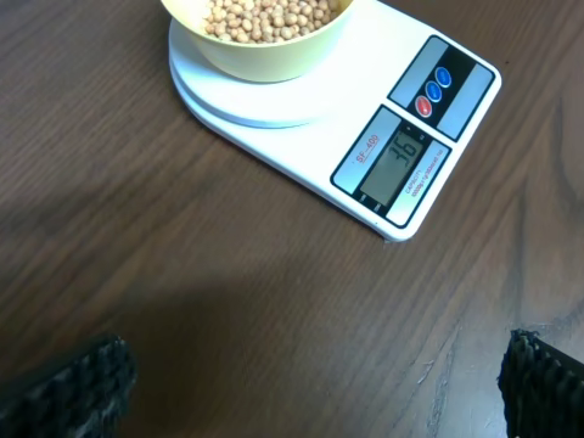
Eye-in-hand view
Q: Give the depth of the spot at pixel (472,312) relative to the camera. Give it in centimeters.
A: about 22.9cm
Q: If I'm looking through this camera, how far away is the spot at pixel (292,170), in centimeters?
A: about 24.6cm
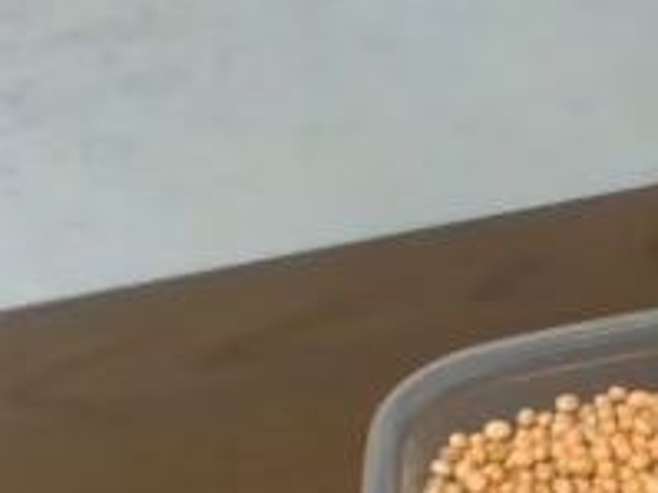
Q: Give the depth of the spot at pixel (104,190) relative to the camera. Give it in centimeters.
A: about 63.5cm
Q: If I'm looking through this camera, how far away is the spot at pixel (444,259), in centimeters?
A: about 58.4cm
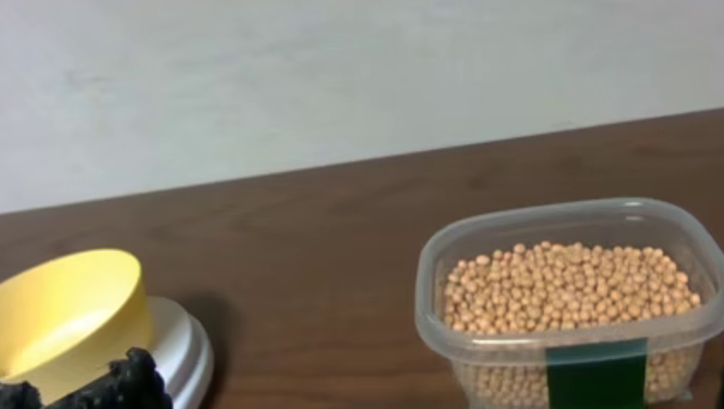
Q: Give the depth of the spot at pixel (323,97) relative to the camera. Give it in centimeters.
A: about 61.3cm
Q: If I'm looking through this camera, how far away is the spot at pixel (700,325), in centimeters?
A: about 22.8cm
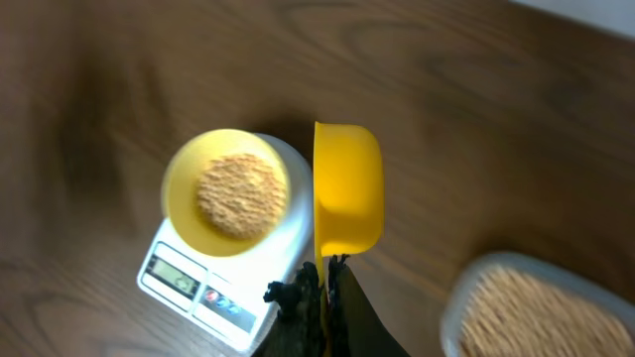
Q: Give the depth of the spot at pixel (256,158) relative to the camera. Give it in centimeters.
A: about 32.5cm
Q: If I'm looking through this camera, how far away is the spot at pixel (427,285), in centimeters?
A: about 34.1cm
